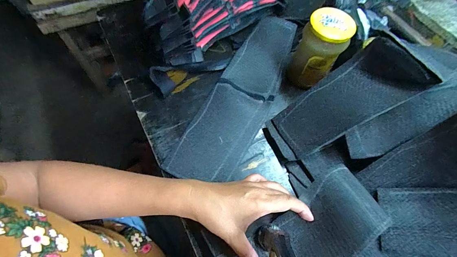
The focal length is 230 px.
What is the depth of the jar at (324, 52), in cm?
41.5
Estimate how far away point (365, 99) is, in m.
0.33
